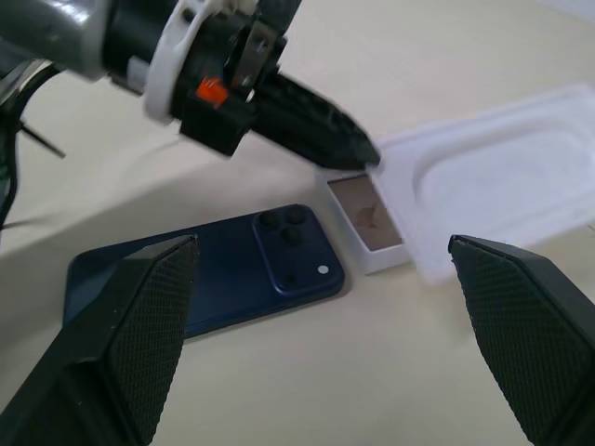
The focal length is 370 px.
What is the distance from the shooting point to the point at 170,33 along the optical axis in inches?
5.88

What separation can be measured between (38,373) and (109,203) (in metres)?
0.24

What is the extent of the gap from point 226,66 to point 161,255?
10.9 cm

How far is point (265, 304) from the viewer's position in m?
0.20

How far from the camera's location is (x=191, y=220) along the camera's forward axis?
255mm

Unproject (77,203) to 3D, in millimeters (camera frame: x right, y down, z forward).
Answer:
(-162, -15, 273)

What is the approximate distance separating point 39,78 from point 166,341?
0.617 ft

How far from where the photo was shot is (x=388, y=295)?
20.6cm

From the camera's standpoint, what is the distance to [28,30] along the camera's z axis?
0.506 ft

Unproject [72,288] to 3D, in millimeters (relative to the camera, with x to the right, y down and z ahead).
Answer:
(-129, 39, 212)

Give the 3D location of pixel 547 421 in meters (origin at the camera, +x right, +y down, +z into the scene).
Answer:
(0.045, 0.035, 0.064)

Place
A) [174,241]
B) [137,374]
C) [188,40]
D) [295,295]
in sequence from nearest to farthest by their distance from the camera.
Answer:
[137,374], [174,241], [188,40], [295,295]

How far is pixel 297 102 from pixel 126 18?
0.271 feet

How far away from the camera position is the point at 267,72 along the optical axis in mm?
171

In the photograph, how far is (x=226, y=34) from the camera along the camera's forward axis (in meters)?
0.15

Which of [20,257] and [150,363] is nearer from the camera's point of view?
[150,363]

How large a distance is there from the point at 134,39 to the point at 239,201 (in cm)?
12.9

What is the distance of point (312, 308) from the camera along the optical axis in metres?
0.20

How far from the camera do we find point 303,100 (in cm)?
18.5

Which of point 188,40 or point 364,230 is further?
point 364,230

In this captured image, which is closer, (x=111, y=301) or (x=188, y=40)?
(x=111, y=301)

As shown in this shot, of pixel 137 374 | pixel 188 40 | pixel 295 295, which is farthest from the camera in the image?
pixel 295 295

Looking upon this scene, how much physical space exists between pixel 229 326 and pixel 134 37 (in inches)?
5.81
